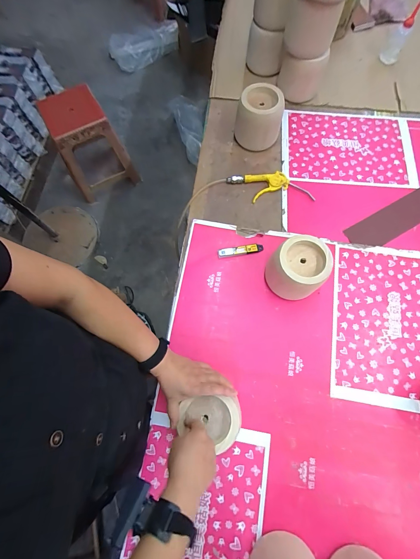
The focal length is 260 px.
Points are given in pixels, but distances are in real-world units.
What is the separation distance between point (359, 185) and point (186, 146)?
1.092 m

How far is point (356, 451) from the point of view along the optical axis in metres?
0.589

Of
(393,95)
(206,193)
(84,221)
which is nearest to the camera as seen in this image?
(206,193)

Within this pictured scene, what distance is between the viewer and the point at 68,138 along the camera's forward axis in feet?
3.803

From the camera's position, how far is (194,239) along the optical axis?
2.436ft

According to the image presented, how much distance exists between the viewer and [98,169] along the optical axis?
1.699 m

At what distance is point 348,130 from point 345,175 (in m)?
0.188

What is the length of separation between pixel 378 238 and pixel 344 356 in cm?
35.7

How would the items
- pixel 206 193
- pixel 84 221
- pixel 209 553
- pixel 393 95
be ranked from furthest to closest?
pixel 84 221, pixel 393 95, pixel 206 193, pixel 209 553

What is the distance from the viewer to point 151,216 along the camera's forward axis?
1.474 m

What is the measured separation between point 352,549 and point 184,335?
553 millimetres

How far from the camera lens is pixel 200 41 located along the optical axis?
1602 millimetres

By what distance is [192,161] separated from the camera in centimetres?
155.2

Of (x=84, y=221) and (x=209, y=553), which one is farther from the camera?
(x=84, y=221)

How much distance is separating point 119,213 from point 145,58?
130.1 cm

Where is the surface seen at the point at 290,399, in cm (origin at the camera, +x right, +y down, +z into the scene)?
(19.4, 28.9, 62.1)

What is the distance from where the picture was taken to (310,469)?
22.78 inches

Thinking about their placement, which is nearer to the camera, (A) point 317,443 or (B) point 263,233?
(A) point 317,443

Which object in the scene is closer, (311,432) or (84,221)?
(311,432)

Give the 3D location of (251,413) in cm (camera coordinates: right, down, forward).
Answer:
(9.9, 32.0, 61.5)

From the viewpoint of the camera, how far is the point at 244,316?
0.680m

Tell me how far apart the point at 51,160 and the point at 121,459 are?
5.561 ft

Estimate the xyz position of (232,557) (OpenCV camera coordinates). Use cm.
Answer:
(4.7, 58.0, 53.9)
